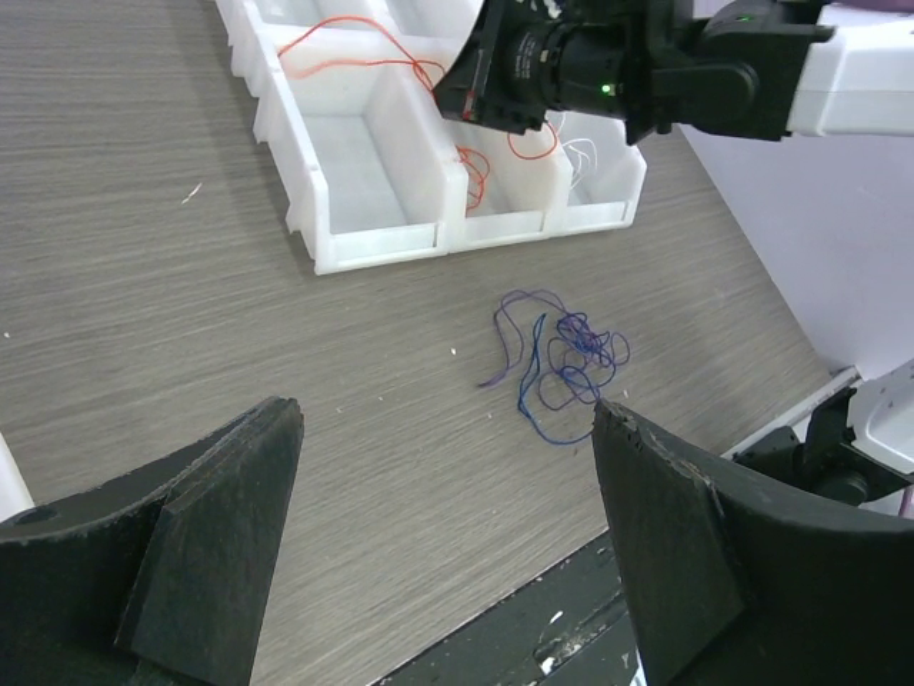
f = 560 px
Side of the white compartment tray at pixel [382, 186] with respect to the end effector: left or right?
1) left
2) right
1
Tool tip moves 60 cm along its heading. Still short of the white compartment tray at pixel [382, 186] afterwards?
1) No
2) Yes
1
